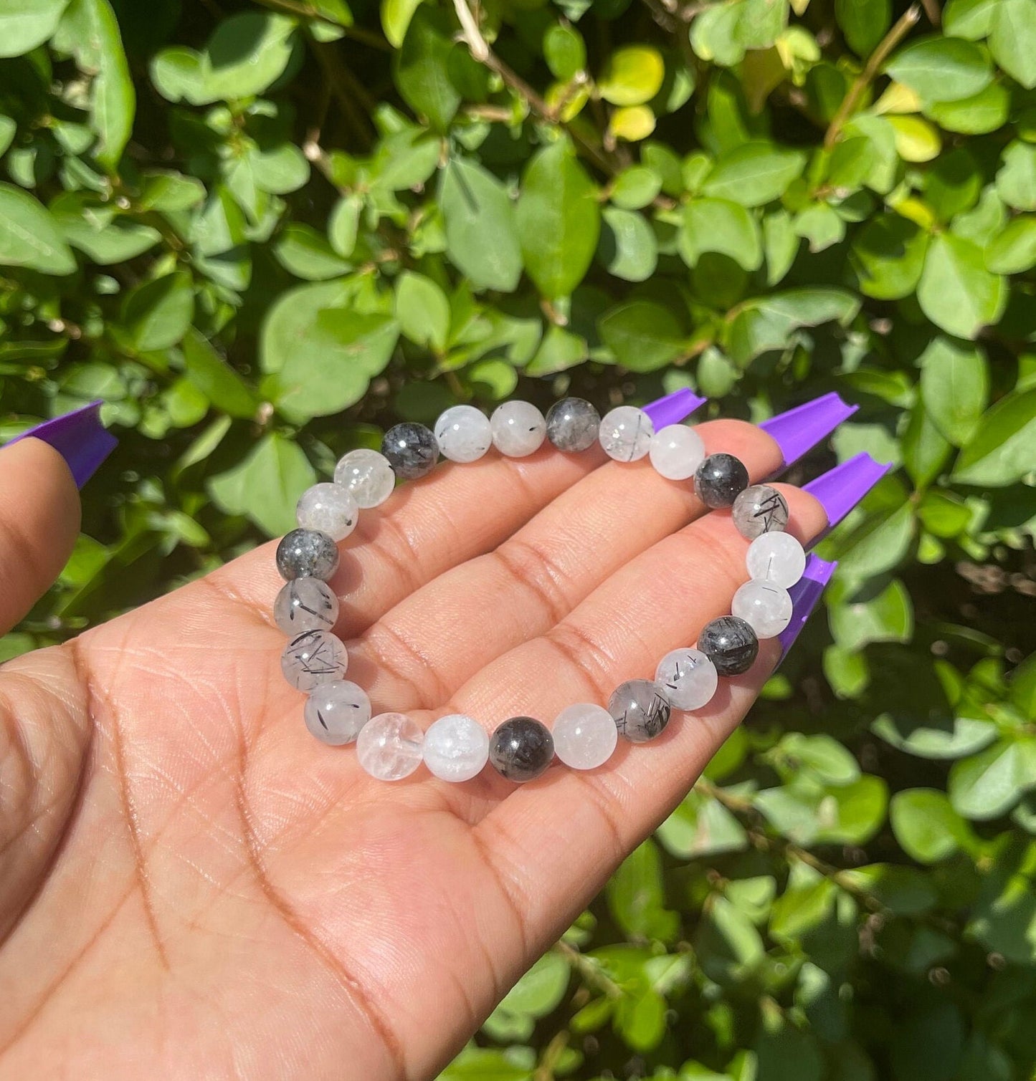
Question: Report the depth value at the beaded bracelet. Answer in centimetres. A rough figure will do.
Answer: 18 cm.

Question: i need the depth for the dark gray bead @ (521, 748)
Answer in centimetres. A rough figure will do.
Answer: 17 cm.

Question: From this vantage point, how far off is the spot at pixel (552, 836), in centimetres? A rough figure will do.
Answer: 17 cm.

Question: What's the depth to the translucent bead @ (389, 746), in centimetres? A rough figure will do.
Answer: 17 cm.

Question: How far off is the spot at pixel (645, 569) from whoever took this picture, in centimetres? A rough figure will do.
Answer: 19 cm.

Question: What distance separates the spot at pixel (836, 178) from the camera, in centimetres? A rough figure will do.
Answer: 17 cm.

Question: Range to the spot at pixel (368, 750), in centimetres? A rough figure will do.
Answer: 17 cm.

